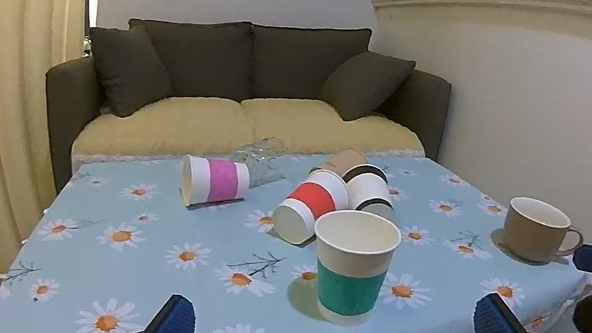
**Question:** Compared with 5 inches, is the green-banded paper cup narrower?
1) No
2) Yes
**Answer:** 2

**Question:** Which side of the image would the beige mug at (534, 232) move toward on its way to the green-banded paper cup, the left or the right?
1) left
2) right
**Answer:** 1

